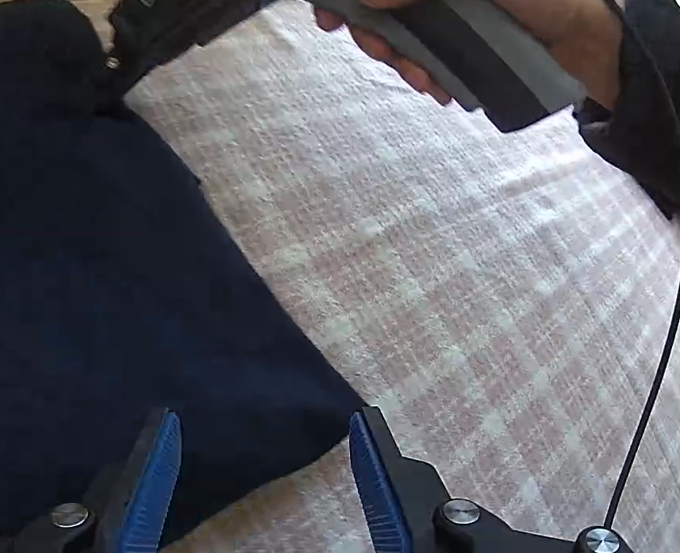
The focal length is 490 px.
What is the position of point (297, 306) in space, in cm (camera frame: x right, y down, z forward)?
(-2.2, 1.5, 24.9)

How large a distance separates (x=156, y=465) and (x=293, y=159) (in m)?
0.229

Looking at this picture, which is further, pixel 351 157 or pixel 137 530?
pixel 351 157

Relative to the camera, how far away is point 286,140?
30.0 centimetres

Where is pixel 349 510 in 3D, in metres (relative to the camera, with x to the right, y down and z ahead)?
(0.007, 0.105, 0.203)

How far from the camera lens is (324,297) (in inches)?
10.11

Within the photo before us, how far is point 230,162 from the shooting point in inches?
10.86

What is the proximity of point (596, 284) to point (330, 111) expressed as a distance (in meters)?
0.242

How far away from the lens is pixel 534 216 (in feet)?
1.175

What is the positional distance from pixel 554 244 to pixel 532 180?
64 millimetres

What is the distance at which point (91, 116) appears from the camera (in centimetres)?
23.5

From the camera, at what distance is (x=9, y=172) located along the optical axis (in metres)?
0.198

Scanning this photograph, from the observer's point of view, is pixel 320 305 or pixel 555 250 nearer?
pixel 320 305

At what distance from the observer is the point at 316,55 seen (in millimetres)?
362

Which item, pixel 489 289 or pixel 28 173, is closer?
pixel 28 173

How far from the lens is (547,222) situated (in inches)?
14.26

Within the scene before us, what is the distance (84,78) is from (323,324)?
7.76 inches
